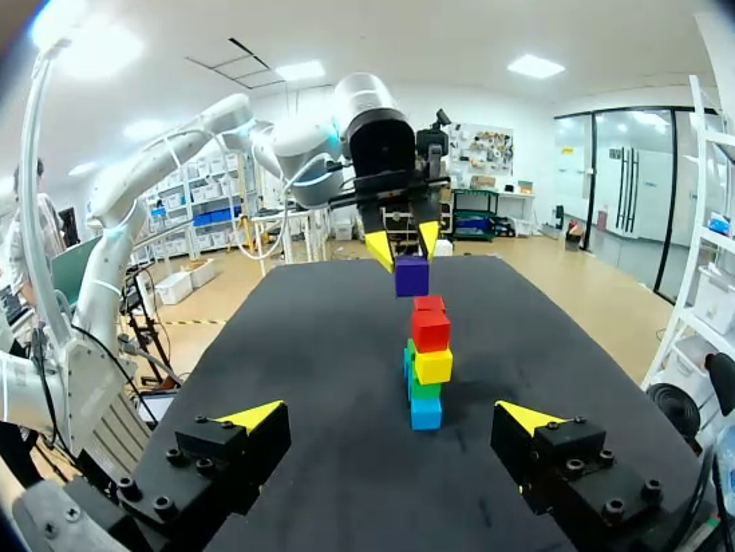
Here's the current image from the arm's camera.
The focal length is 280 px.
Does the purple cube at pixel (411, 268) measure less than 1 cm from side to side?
No
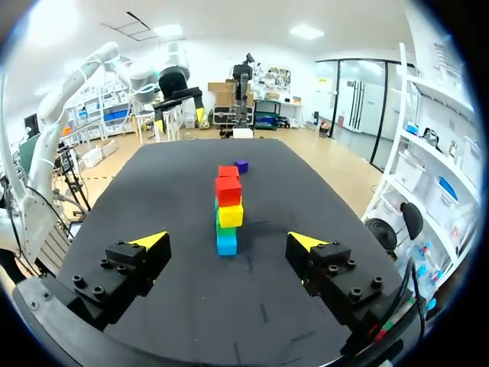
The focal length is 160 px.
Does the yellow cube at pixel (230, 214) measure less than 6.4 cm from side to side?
Yes
